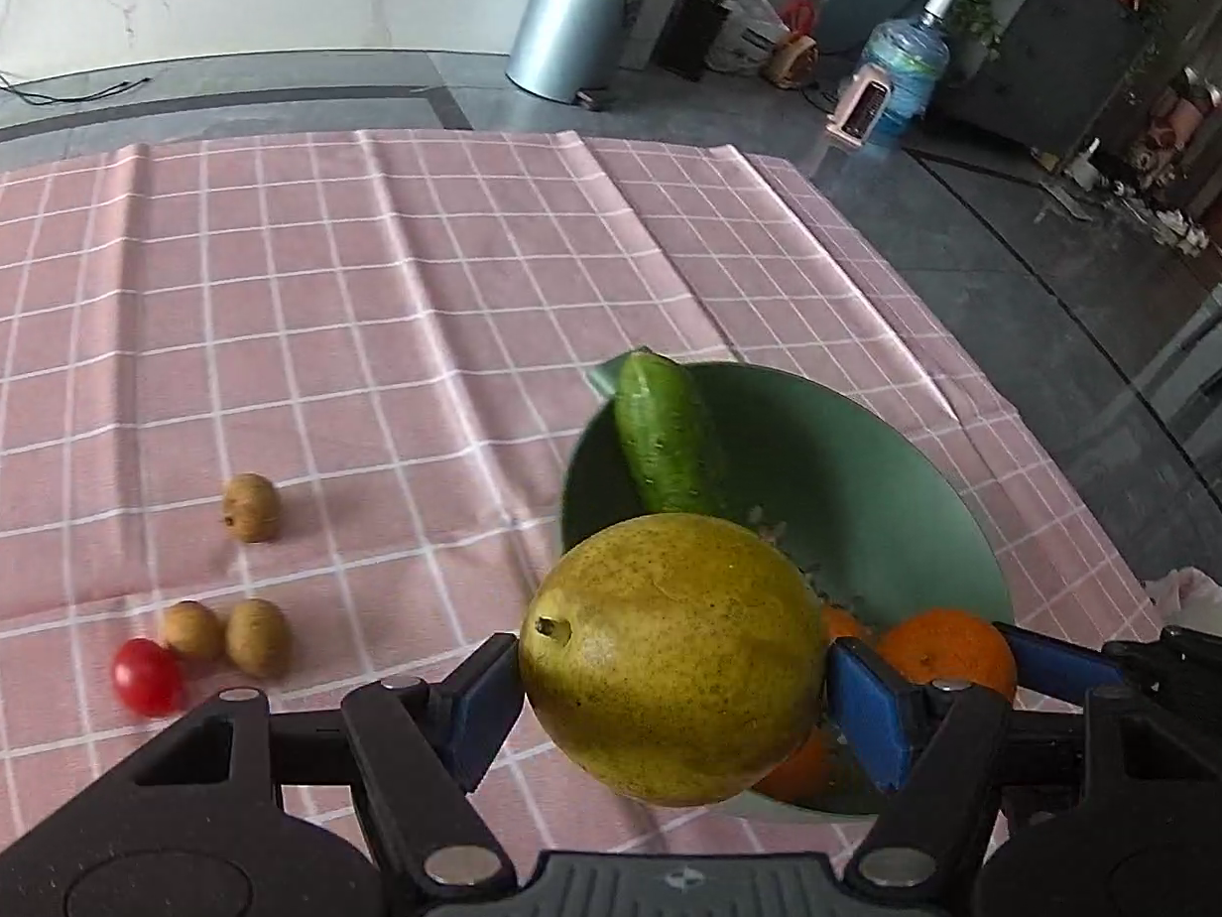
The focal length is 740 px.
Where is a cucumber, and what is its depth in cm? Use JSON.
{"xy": [665, 427], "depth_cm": 25.7}
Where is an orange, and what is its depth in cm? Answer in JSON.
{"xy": [939, 642], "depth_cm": 20.2}
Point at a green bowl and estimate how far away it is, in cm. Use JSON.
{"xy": [818, 471], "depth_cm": 34.9}
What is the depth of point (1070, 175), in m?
3.248
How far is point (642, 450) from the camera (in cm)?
26.0
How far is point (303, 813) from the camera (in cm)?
20.9
